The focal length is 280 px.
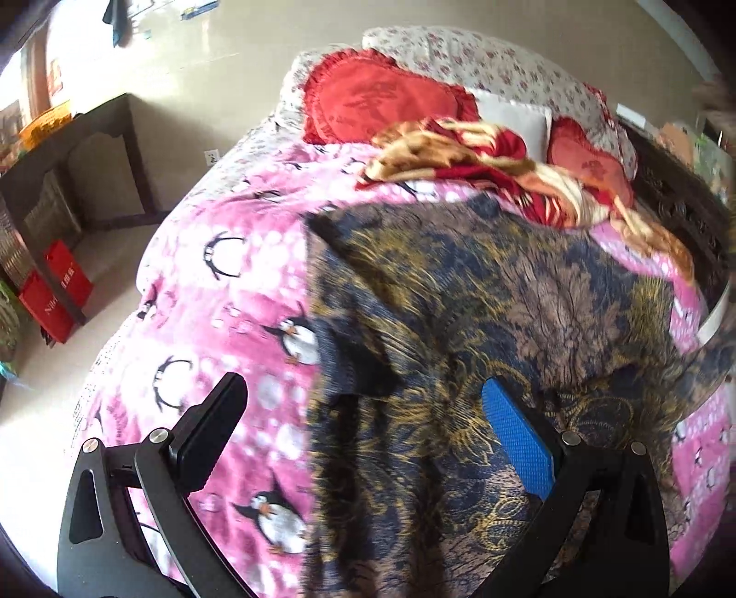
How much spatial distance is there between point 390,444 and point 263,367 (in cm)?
10.5

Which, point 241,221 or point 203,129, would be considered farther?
point 203,129

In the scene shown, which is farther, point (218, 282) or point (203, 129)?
point (203, 129)

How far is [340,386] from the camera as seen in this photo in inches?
6.70

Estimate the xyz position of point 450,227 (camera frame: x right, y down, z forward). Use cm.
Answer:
(7.8, -6.8, 24.3)

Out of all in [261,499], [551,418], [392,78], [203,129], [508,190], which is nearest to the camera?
[261,499]

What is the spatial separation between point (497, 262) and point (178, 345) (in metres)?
0.28

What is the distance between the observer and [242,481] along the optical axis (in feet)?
0.48

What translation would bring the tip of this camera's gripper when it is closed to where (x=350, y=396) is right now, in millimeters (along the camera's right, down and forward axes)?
(-9, 28, 49)

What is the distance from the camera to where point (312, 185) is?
1.245 ft

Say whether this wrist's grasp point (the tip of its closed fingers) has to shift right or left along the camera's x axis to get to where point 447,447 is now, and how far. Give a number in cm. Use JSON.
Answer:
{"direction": "right", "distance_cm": 5.9}

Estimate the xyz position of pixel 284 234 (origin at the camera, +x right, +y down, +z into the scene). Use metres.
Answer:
(-0.078, -0.065, 0.261)

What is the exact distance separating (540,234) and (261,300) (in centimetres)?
30.1

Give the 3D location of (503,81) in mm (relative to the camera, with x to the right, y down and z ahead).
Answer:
(417, -663, 577)

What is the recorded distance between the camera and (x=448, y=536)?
0.437 ft

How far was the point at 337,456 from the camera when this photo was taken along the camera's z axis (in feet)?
0.52

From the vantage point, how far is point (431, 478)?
159 millimetres

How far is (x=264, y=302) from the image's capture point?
23.2cm

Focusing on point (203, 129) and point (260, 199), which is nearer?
point (260, 199)

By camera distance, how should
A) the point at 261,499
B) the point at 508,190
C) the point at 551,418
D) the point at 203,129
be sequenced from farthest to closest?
the point at 203,129
the point at 508,190
the point at 551,418
the point at 261,499

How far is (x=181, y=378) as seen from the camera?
0.18 m

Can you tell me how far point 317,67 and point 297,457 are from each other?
873 mm

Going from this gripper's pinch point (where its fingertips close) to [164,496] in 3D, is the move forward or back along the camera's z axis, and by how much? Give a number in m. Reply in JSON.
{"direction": "back", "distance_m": 0.089}

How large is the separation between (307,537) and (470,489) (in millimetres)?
115

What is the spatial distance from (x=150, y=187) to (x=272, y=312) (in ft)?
5.18

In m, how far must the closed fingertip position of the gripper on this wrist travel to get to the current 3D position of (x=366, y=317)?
0.07

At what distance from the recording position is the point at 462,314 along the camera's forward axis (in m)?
0.21
